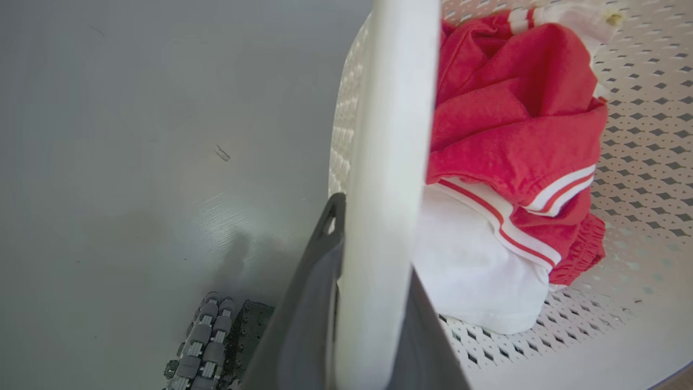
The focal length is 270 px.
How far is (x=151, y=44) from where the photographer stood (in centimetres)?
28.4

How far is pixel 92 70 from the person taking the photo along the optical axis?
0.277m

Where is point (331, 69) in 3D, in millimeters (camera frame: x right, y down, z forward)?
(-17, -144, 326)

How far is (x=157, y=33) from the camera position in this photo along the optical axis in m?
0.283

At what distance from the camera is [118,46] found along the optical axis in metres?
0.277

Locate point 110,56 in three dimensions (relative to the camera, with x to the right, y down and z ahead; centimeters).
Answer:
(-25.9, -14.3, 27.8)

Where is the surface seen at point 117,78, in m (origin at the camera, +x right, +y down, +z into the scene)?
(-0.256, -0.120, 0.285)

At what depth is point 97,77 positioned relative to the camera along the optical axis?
0.280m

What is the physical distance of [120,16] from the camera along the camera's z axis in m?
0.271

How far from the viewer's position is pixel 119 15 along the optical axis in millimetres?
270

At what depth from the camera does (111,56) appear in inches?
10.94

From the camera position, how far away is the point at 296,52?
1.074 feet
